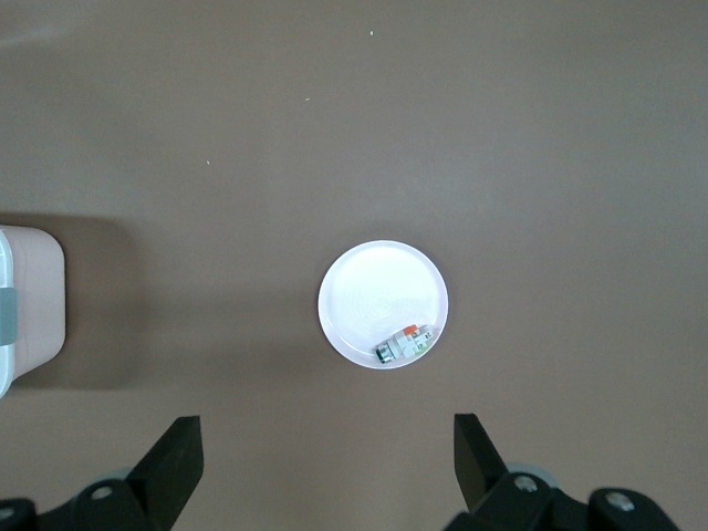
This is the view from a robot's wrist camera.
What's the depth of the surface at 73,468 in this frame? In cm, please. 64.6 cm
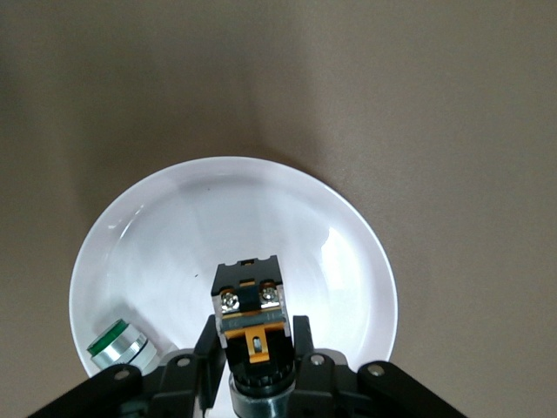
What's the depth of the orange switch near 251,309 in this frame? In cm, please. 12.8 cm
